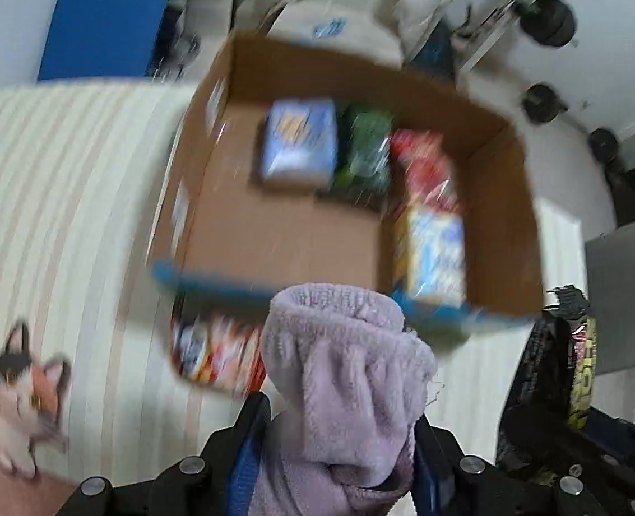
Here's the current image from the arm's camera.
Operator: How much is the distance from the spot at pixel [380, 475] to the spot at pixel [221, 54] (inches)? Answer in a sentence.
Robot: The actual distance between the spot at pixel [380, 475] and the spot at pixel [221, 54] is close to 13 inches.
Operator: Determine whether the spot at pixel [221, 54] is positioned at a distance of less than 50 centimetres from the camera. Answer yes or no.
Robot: Yes
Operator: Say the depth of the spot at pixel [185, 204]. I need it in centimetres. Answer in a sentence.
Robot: The spot at pixel [185, 204] appears at a camera distance of 28 centimetres.
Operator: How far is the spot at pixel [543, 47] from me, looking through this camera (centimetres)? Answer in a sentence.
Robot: The depth of the spot at pixel [543, 47] is 148 centimetres.
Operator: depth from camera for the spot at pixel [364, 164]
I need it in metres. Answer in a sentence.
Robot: Relative to the camera, the spot at pixel [364, 164] sits at a depth of 0.34 metres.
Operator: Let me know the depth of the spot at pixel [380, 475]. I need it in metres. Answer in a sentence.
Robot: The spot at pixel [380, 475] is at a depth of 0.08 metres.
